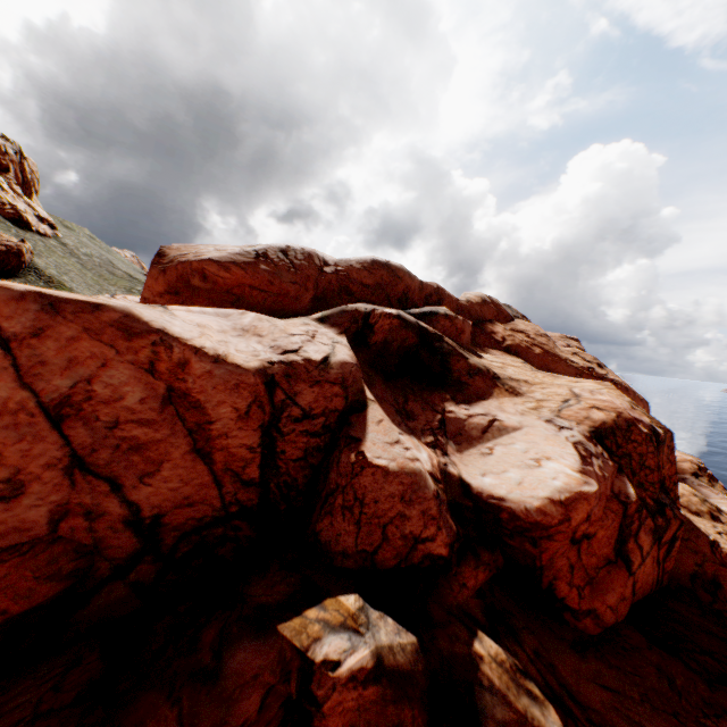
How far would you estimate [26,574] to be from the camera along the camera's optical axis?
35.1 feet

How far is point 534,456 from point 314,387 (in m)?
9.91

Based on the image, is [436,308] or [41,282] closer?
[436,308]

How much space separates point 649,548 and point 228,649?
17.0 m

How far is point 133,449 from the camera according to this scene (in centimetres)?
1285

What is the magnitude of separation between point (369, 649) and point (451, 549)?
467cm

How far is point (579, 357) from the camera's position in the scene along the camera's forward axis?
35719mm

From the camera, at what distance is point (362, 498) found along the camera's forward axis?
1327cm

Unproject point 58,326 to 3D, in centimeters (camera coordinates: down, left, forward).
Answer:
(-125, 1032, 1230)

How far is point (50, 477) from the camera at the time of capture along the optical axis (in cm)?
1158

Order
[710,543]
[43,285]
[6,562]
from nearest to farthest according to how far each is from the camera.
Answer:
[6,562], [710,543], [43,285]

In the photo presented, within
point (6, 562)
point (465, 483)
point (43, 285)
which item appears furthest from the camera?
point (43, 285)

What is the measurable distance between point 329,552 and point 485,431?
9125mm

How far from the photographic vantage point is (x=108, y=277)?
65.2 m

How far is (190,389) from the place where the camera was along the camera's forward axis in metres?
13.3

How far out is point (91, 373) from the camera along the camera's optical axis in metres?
12.5

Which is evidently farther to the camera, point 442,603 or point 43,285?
point 43,285

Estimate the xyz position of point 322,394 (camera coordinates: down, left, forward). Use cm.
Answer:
(137, 182, 1596)

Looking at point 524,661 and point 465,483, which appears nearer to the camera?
point 524,661

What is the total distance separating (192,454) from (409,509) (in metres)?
8.28

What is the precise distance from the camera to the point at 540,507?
1303 cm

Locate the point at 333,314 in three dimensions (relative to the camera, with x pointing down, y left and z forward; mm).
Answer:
(-2978, 1814, 21906)

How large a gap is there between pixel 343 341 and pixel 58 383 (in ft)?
39.6
